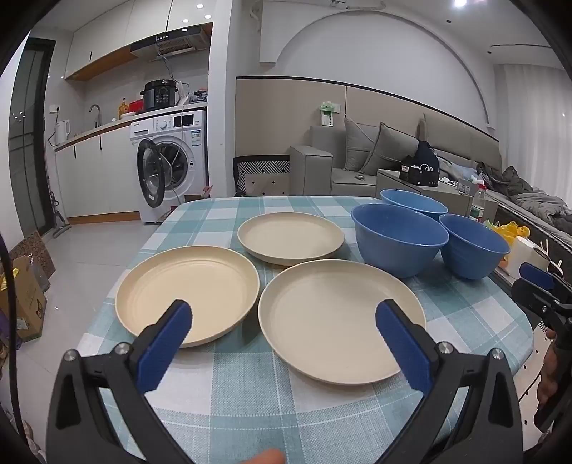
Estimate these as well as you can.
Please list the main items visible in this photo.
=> The photo shows plates, blue bowls, a covered table, a washing machine, a sofa, cushions, kitchen cabinets and parts of grippers.
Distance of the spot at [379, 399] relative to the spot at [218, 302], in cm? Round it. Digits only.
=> 22
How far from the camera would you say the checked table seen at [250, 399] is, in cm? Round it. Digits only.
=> 15
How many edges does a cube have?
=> A cube has twelve edges.
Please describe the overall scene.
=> The scene is an indoor living space in which a table in the foreground holds cream-coloured plates and blue bowls. A kitchen area with white cabinets and a front-loading washing machine is at the back left, while a grey sofa with cushions is at the back right. Dark gripper jaws with blue pads extend into the foreground.
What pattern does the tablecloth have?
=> A checked pattern
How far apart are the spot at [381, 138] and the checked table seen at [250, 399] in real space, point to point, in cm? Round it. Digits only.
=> 173
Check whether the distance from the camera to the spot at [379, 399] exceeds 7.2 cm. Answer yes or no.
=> yes
